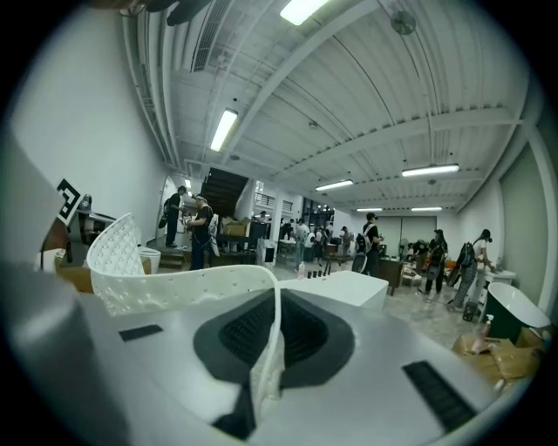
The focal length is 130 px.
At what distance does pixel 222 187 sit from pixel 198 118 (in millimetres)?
2751

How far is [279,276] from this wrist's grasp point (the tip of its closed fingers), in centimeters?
332.3

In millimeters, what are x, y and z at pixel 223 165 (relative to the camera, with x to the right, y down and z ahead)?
(-1636, -1663, 3342)

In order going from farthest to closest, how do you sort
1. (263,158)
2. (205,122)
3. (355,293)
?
(263,158)
(205,122)
(355,293)

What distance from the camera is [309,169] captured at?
11.447 ft

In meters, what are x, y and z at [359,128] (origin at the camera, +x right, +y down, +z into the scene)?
(1.303, -1.604, 1.723)

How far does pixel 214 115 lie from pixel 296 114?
141.8 cm

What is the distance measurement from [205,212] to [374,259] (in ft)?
10.953

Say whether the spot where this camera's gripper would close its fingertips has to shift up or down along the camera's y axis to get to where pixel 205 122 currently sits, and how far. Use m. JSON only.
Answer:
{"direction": "up", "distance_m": 1.971}

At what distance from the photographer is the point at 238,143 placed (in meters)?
2.617

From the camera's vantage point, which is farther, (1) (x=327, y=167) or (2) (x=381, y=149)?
(1) (x=327, y=167)

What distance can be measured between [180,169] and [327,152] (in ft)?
13.409

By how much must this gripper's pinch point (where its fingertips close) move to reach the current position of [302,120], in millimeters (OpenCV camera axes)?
(343, -1769, 1729)

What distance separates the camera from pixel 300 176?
401.3cm

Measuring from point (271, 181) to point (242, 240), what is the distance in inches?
85.88

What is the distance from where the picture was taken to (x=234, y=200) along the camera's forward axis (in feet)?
16.438

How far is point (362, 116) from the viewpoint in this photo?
146.5 cm

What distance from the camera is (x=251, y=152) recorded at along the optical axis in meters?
2.958

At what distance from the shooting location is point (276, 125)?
2028mm

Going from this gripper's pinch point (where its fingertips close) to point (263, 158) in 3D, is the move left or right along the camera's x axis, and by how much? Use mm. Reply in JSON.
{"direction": "left", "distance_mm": 466}

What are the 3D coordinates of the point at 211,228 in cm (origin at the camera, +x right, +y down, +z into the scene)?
(-131.3, 8.6, 228.2)

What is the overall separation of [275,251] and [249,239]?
91.3cm

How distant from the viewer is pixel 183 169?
134.89 inches

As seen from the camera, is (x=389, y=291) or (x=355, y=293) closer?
(x=355, y=293)

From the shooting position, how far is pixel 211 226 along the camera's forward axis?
2.276 meters

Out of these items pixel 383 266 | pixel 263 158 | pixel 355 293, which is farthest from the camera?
pixel 263 158

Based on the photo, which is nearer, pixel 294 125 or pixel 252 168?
pixel 294 125
